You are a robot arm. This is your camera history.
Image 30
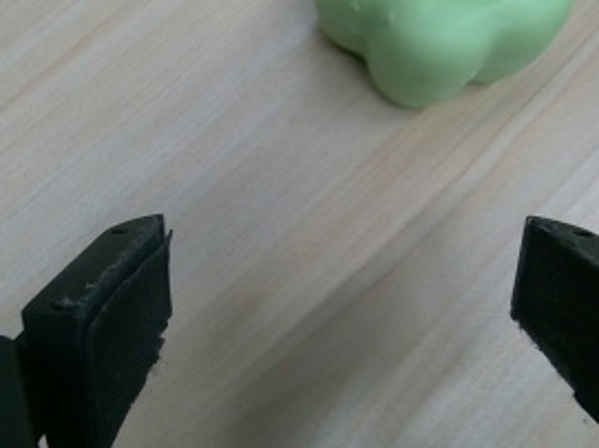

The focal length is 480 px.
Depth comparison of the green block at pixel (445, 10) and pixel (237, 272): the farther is pixel (237, 272).
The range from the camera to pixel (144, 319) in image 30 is 8.3 cm.
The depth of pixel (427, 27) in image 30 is 11.1 cm.
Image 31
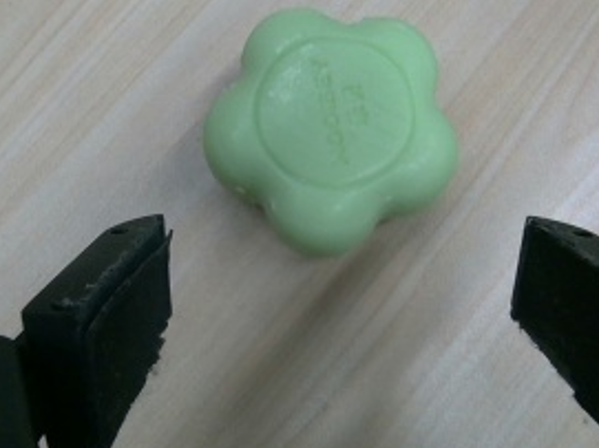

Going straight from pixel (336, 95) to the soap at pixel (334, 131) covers 0.9 cm.
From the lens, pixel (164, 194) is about 15.0 cm away.
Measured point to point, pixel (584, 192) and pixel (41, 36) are 18.3 cm apart.
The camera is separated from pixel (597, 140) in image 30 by 14.4 cm.
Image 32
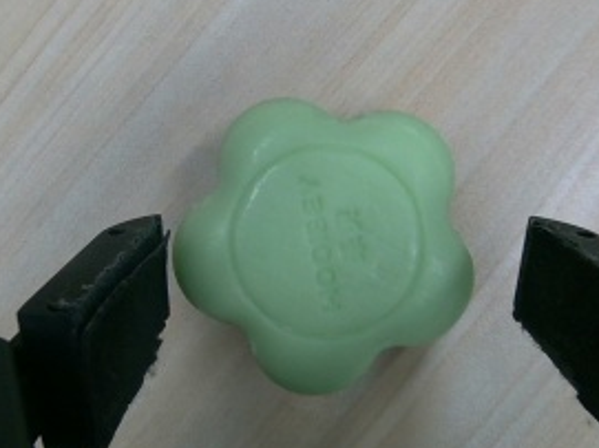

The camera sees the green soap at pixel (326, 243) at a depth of 9.7 cm.
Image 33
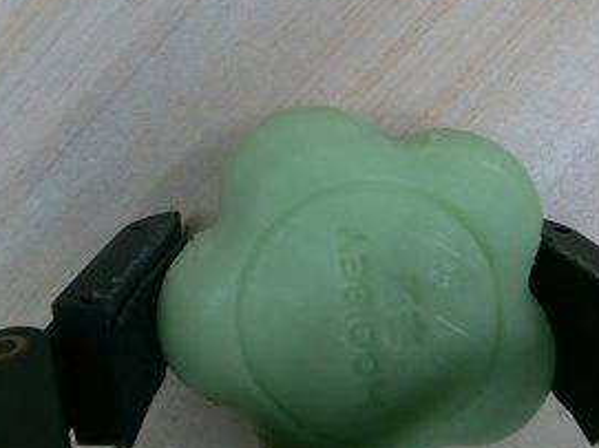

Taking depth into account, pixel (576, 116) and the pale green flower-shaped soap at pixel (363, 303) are 7.5 cm apart.
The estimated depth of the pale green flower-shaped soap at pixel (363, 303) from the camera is 6.1 cm.
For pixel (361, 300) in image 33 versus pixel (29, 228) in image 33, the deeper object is pixel (29, 228) in image 33.
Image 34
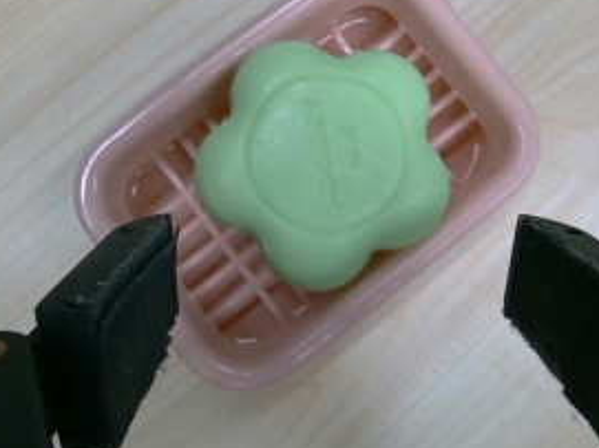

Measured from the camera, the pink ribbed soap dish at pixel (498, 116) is 14.2 cm away.
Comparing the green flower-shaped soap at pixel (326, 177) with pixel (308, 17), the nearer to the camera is the green flower-shaped soap at pixel (326, 177).
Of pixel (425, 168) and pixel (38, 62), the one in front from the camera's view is pixel (425, 168).
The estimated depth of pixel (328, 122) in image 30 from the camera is 14.2 cm.
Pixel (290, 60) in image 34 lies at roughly 12.1 cm from the camera.
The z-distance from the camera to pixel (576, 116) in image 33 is 10.3 cm.
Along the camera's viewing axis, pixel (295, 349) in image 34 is 13.5 cm out.
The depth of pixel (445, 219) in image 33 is 6.1 cm.
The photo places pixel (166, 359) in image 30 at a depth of 12.9 cm.
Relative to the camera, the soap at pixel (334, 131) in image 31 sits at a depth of 11.5 cm.
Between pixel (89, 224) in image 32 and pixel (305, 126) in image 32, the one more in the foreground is pixel (305, 126) in image 32.
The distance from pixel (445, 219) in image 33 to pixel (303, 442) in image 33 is 3.5 cm.
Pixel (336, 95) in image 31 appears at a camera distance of 11.6 cm.
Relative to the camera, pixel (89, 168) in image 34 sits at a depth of 13.6 cm.
